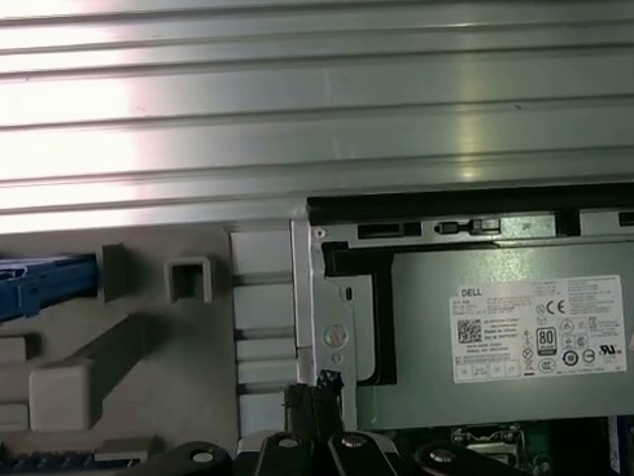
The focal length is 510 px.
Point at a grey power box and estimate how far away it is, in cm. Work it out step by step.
Pixel: (555, 304)
Edge pixels: (500, 247), (511, 421)
Size in the image = sqrt((511 - 500)^2 + (421 - 247)^2) = 174 px
Physical size: about 7.6 cm
Depth = focal length * physical size / size in the image = 510 * 7.6 / 174 = 22.3 cm
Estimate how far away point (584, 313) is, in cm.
22.2
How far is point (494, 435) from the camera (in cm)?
35.7
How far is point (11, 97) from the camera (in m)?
0.376
